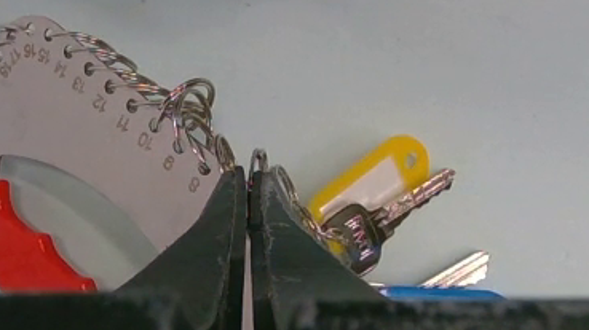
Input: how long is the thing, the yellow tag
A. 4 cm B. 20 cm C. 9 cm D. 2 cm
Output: A
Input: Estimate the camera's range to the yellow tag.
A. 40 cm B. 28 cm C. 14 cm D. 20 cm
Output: D
